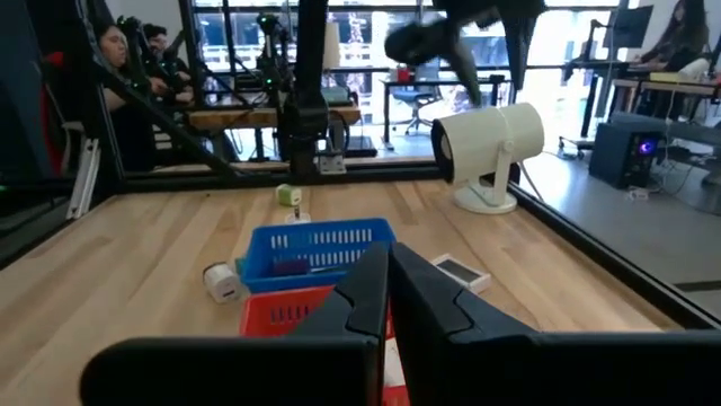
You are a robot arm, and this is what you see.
If I drew a straight line from the spot at pixel (317, 268) to the spot at pixel (77, 378), how long would it be? A string stretched from the spot at pixel (317, 268) to the spot at pixel (77, 378) would measure 0.24m.
Tell me how far it is between the spot at pixel (628, 49) and the spot at pixel (570, 191). distance from the spot at pixel (628, 49) to the spot at pixel (570, 191) is roughly 1.38m
Check whether the distance from the camera to the spot at pixel (570, 191) is below 1m. No
